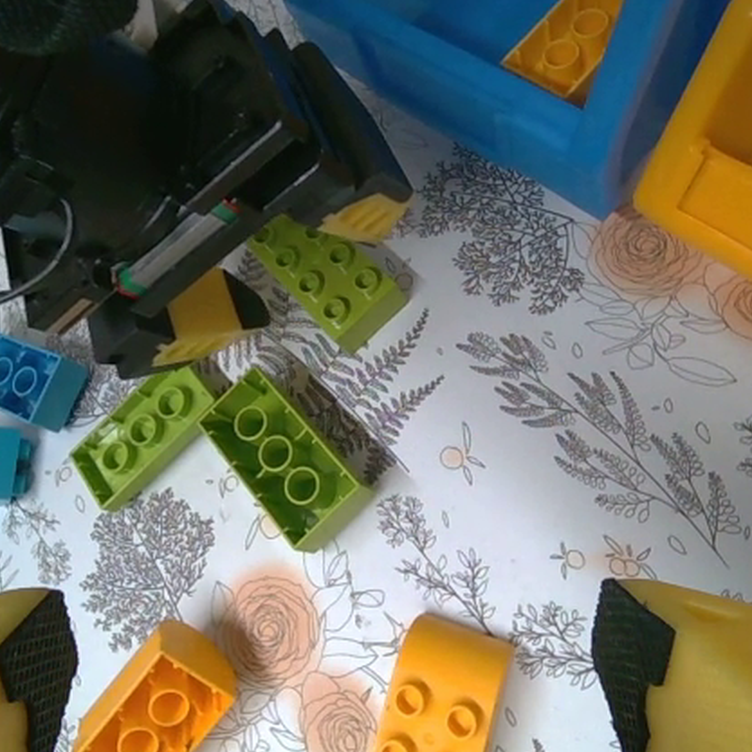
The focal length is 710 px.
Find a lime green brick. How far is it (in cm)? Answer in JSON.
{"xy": [152, 426], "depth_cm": 28.6}
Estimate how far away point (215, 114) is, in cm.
17.5
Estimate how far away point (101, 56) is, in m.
0.16
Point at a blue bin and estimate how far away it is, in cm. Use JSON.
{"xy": [417, 2], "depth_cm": 31.5}
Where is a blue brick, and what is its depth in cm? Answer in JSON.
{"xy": [27, 381], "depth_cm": 31.3}
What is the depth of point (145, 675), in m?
0.23
